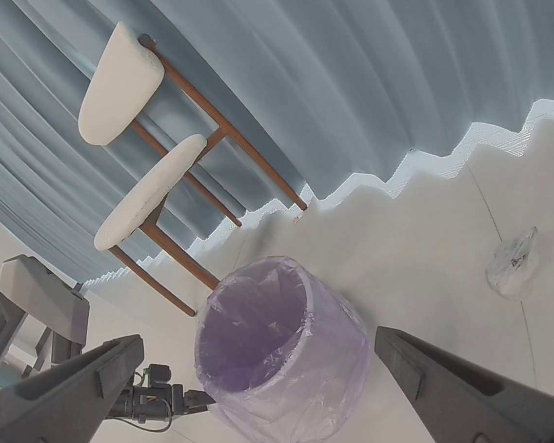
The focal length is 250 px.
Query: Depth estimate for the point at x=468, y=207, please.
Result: around 18.9 inches
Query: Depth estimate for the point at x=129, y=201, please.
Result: around 19.7 inches
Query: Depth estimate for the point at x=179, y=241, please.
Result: around 46.5 inches
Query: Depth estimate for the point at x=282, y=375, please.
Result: around 10.5 inches
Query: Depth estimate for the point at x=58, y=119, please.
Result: around 30.2 inches
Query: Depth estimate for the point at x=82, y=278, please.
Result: around 100.5 inches
